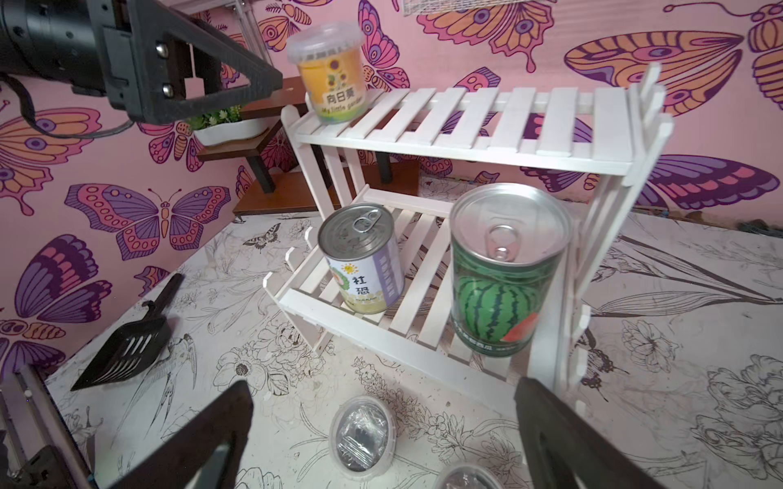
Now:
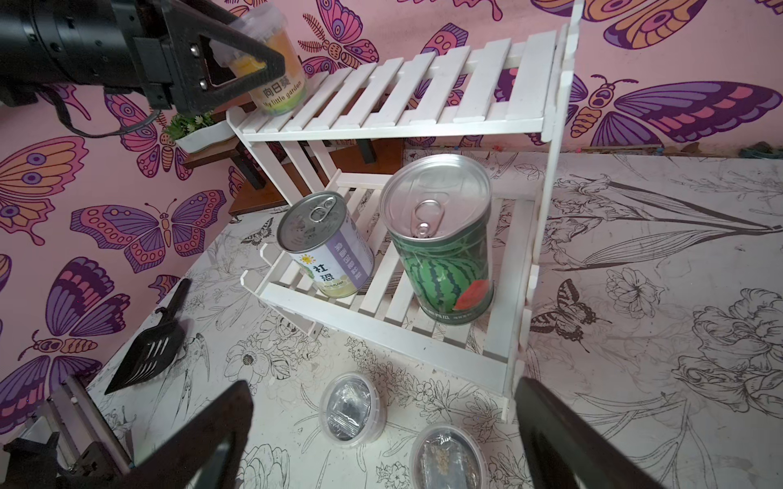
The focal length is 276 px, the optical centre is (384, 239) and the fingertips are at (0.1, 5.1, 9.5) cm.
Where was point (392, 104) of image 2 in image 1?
[464, 128]
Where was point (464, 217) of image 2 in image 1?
[544, 248]
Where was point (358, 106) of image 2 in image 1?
[426, 125]
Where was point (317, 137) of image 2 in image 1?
[381, 148]
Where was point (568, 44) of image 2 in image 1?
[654, 100]
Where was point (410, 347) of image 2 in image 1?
[449, 375]
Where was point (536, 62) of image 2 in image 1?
[612, 112]
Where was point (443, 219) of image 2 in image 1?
[521, 246]
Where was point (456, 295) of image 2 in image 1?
[510, 325]
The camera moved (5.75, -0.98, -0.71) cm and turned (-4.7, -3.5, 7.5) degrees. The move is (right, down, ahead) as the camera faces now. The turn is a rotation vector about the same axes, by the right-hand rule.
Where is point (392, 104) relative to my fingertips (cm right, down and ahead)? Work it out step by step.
In image 1: (464, 128)
Lens distortion: small
Without the rotation = (464, 128) rotated by (4.7, 3.5, -7.5) degrees = (468, 87)
Shift in x = 468 - 392 = 76 px
Pixels from centre = 468 - 384 = 84 px
Depth = (focal length * move right - pixels from centre * move ahead) / shift = (276 * 5.75 - 84 * (-0.71)) / 76 = (1587 - (-59.64)) / 76 = 1646.64 / 76 = 21.7 cm
Right of the camera: about 0.6 cm
Down from the camera: about -10.0 cm
From the fingertips = (right, down, depth) - fingertips = (0.6, -10.0, 21.7) - (0.1, 5.1, 9.5) = (0.5, -15.1, 12.2) cm
Is that point where the fingertips would close? no
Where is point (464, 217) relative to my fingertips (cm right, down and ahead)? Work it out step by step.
In image 1: (544, 248)
Lens distortion: small
Without the rotation = (544, 248) rotated by (4.7, 3.5, -7.5) degrees = (566, 202)
Shift in x = 566 - 464 = 102 px
Pixels from centre = 566 - 384 = 182 px
Depth = (focal length * move right - pixels from centre * move ahead) / shift = (276 * 5.75 - 182 * (-0.71)) / 102 = (1587 - (-129.22)) / 102 = 1716.22 / 102 = 16.8 cm
Right of the camera = (x - centre x) * depth / focal length = (464 - 384) * 16.8 / 276 = 4.9 cm
Down from the camera = (y - centre y) * depth / focal length = (217 - 239) * 16.8 / 276 = -1.3 cm
From the fingertips = (right, down, depth) - fingertips = (4.9, -1.3, 16.8) - (0.1, 5.1, 9.5) = (4.8, -6.4, 7.3) cm
Is that point where the fingertips would close? no
